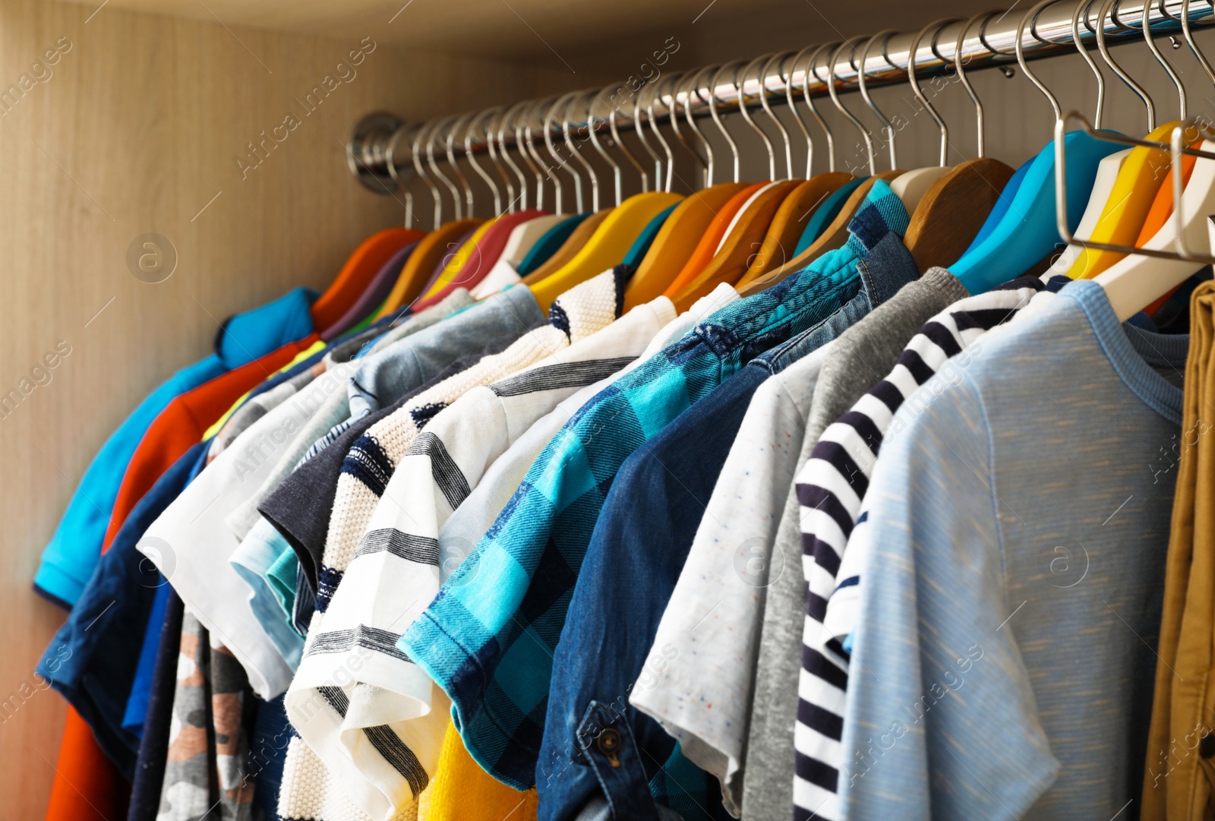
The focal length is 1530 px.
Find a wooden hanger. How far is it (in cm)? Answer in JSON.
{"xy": [957, 192], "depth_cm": 88.3}
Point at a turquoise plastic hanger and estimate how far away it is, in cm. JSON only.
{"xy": [1034, 215], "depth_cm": 85.1}
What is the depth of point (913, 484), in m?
0.666
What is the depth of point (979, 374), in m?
0.692
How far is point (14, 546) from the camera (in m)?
1.117
